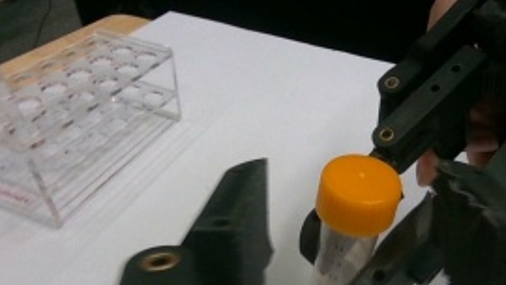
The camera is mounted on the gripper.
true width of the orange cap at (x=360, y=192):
0.020 metres
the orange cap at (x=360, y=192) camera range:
0.104 metres
